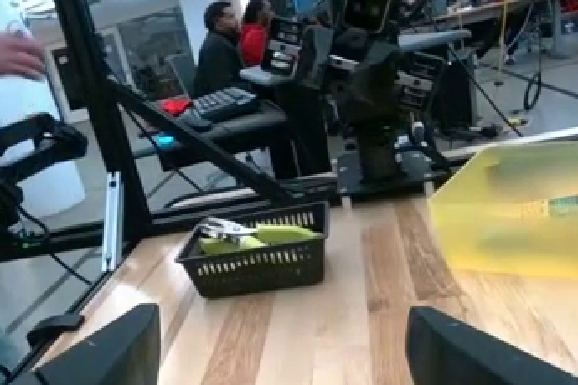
**Question:** In this picture, the translucent yellow container at (501, 241) is left of the gripper or right?
**Answer:** right

**Question:** How much more forward travel do the fingers need to be level with the translucent yellow container at (501, 241), in cm?
**Answer:** 34.4 cm

